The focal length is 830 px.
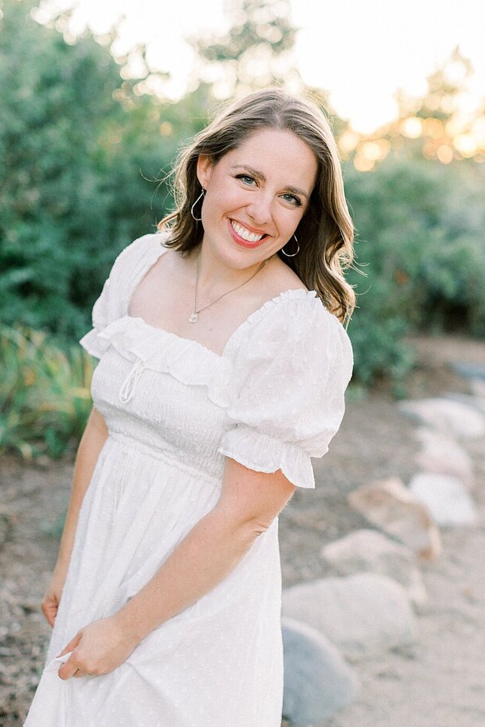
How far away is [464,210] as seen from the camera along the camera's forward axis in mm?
12003

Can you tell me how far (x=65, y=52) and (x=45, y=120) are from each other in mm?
683

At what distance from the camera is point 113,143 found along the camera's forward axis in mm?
7751

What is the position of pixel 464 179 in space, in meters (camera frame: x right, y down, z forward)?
(3.28, -2.72, 12.50)

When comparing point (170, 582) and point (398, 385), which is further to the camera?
point (398, 385)

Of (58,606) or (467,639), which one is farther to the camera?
(467,639)

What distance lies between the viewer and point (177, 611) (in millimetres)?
1609

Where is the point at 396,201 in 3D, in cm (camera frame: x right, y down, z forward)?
(155, -163, 848)

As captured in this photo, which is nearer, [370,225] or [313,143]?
[313,143]

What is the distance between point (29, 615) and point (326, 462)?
3.05 metres

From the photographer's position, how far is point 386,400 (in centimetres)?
830

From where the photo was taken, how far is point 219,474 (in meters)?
1.66

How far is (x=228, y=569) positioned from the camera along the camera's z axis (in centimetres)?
161

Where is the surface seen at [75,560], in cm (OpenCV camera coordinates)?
(-38, 44, 186)

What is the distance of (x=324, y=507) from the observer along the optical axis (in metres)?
5.28

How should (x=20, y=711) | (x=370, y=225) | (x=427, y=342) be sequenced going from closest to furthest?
(x=20, y=711) < (x=370, y=225) < (x=427, y=342)

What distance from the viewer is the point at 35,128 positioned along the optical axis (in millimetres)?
6431

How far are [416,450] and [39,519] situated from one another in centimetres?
352

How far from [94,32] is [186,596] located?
611 centimetres

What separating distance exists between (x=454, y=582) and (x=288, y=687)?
6.07 ft

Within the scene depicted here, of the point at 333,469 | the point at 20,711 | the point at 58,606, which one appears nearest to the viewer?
the point at 58,606

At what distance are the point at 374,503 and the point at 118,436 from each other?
3.68 metres

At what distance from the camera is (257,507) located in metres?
1.57
